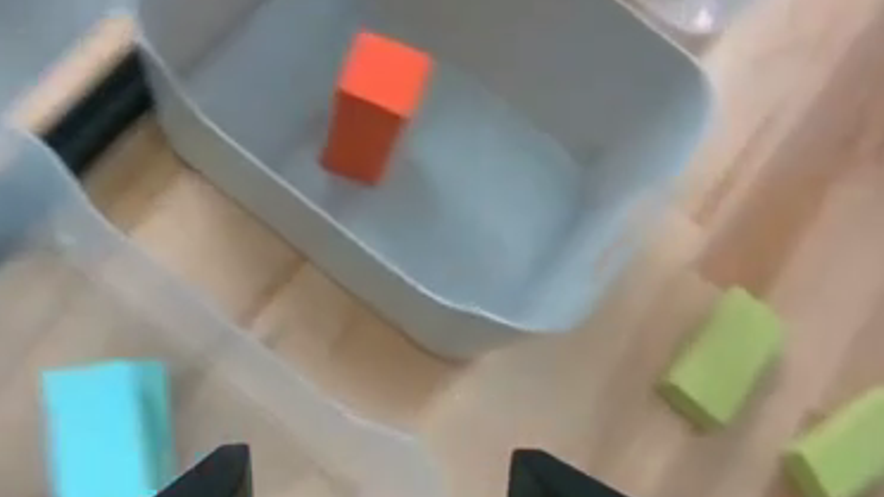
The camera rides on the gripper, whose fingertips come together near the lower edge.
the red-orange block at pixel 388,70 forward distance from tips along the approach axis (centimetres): 21.0
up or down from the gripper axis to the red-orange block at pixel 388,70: up
